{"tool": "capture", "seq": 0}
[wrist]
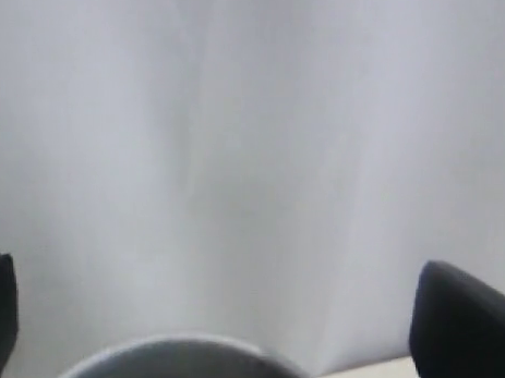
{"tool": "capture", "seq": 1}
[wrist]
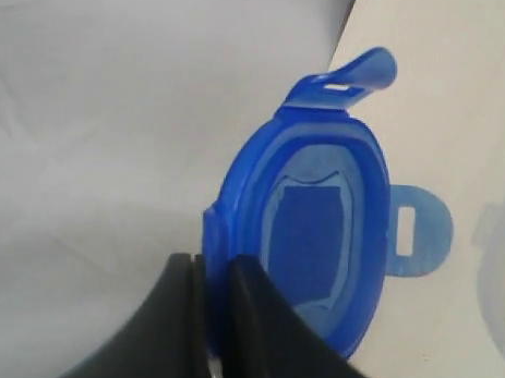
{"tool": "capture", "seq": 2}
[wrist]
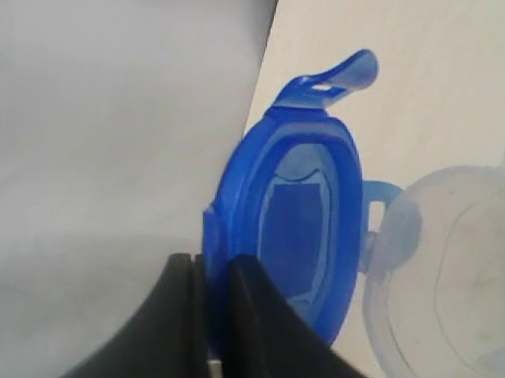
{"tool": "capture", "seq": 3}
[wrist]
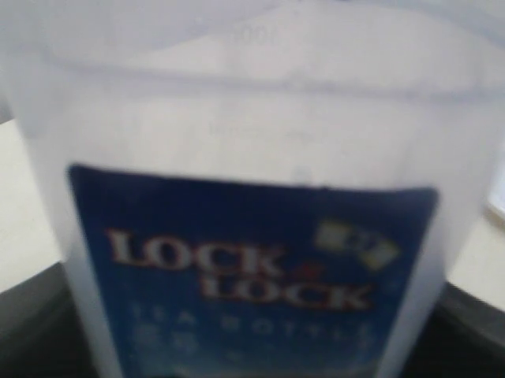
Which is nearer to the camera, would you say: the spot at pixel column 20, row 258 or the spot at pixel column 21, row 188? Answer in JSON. {"answer": "spot at pixel column 20, row 258"}
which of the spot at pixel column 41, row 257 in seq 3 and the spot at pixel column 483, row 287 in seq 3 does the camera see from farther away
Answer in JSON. {"answer": "spot at pixel column 41, row 257 in seq 3"}
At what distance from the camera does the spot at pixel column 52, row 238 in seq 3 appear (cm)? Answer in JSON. {"answer_cm": 21.5}
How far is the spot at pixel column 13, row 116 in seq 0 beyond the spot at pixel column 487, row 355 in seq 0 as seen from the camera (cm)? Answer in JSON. {"answer_cm": 8.7}
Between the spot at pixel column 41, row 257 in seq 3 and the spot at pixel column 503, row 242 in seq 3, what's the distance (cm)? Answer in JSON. {"answer_cm": 23.3}
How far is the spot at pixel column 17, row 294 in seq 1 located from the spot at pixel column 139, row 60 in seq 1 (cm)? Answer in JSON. {"answer_cm": 19.6}
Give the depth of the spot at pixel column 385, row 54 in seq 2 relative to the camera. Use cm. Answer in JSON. {"answer_cm": 38.8}
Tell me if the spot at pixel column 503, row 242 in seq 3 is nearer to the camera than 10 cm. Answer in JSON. {"answer": false}
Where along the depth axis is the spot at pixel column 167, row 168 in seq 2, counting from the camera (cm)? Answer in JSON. {"answer_cm": 45.7}
